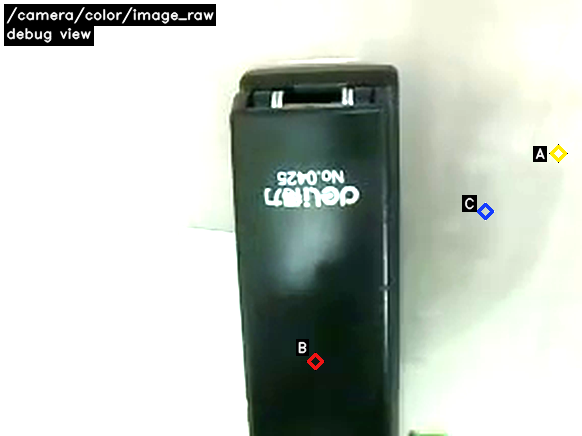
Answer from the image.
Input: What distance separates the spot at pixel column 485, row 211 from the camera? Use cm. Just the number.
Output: 16.2
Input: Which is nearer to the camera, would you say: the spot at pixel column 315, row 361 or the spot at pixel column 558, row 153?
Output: spot at pixel column 315, row 361
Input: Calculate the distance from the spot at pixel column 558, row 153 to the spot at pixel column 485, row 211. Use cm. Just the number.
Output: 2.1
